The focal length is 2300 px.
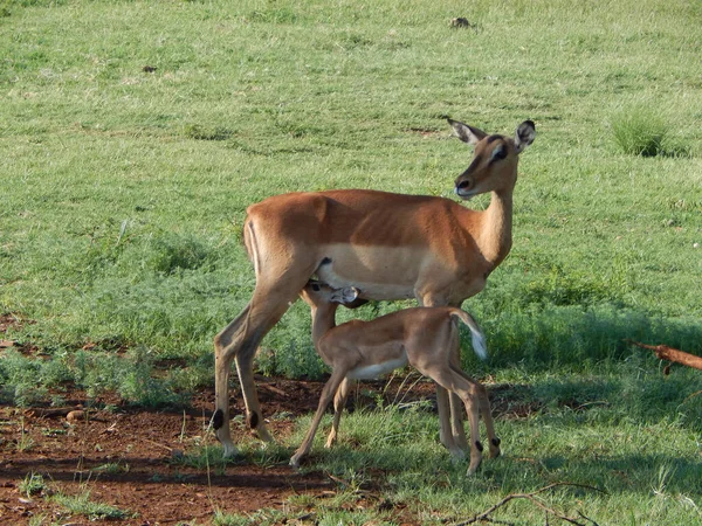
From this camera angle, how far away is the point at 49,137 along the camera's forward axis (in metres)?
25.1

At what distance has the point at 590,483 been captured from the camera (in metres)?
10.3

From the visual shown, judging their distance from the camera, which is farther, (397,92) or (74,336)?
(397,92)

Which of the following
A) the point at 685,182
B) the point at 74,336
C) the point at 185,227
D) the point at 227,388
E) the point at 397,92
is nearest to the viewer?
the point at 227,388

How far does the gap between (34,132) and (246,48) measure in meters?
7.08

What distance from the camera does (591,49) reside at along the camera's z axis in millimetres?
33656

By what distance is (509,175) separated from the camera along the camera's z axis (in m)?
12.0

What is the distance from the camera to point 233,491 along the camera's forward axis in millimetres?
10016

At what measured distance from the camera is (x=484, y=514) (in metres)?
8.34

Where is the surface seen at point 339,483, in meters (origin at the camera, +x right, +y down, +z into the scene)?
(-0.05, 0.97, 10.11)

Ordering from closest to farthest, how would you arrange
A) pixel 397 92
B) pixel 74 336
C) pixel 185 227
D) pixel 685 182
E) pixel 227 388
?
1. pixel 227 388
2. pixel 74 336
3. pixel 185 227
4. pixel 685 182
5. pixel 397 92

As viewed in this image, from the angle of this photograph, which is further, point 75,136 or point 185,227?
point 75,136

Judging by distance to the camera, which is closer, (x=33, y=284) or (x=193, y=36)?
(x=33, y=284)

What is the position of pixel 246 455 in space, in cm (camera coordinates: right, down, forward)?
(-50, 92, 1101)

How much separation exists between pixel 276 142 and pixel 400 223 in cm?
1352

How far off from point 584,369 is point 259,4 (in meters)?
22.6

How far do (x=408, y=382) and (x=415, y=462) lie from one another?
2744mm

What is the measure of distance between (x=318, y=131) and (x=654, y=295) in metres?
10.1

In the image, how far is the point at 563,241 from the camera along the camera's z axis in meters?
19.5

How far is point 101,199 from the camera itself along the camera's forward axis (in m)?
20.8

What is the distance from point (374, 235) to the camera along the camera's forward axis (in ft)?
39.0

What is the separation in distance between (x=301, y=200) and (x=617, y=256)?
6957 millimetres

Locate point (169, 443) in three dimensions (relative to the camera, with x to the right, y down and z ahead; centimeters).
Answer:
(-90, 89, 1134)
